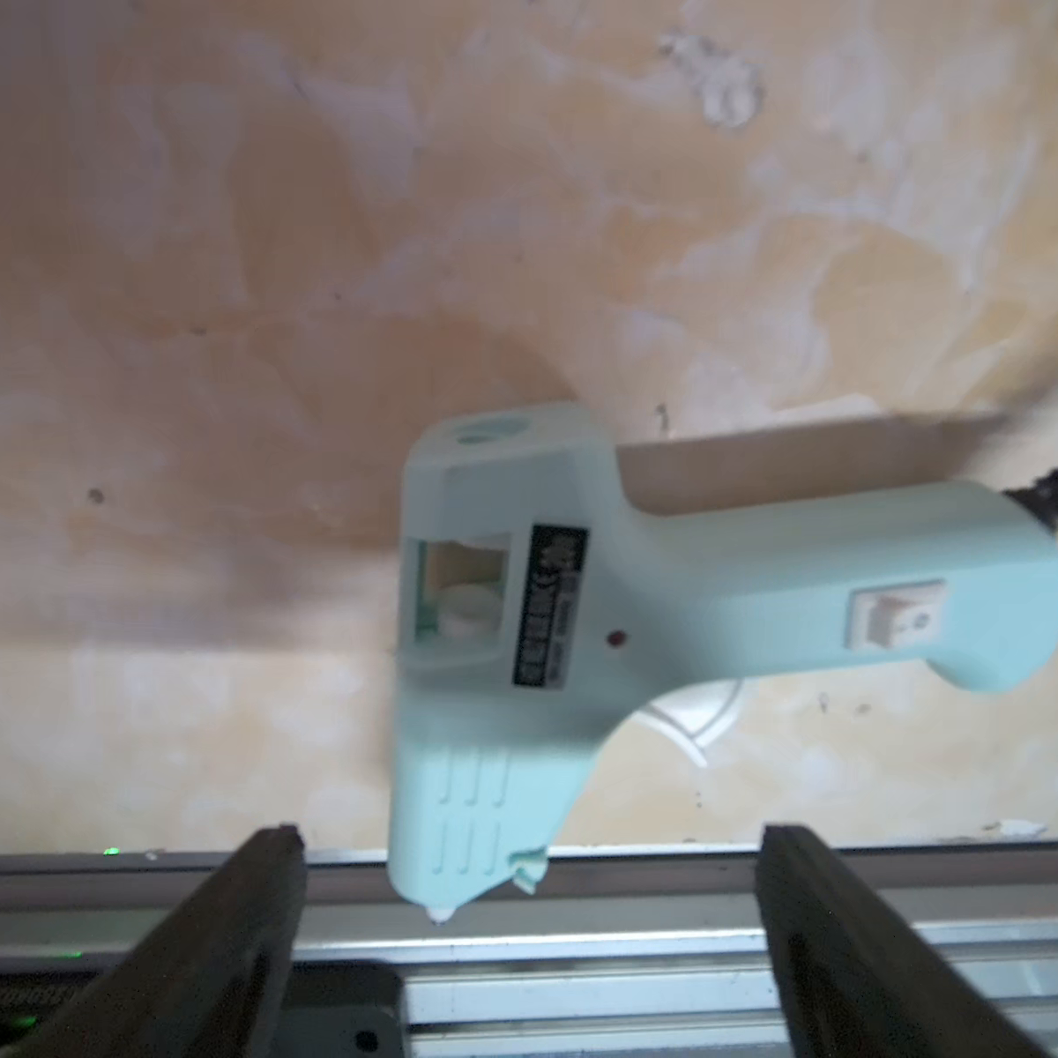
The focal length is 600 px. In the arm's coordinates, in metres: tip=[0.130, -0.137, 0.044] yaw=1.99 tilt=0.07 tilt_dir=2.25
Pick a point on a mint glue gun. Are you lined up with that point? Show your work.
Mint glue gun: pixel (680, 594)
Where the gripper would land: (523, 785)
Offset right in the image: about 0.026 m
Offset up in the image: about 0.036 m
Image right, in the arm's axes = (cos(yaw), sin(yaw)) = (cos(1.99), sin(1.99)) = (-0.407, 0.913)
Image up, in the arm's axes = (-sin(yaw), cos(yaw)) = (-0.913, -0.407)
Move = offset right * image right + offset up * image up = 0.026 * (-0.407, 0.913) + 0.036 * (-0.913, -0.407) = (-0.043, 0.009) m
Target = tip + move = (0.130, -0.137) + (-0.043, 0.009) = (0.087, -0.128) m
Distance to move = sqrt((-0.043)^2 + 0.009^2) = 0.044 m
Lined up (within 0.02 m)? 0.044 >= 0.02, so no
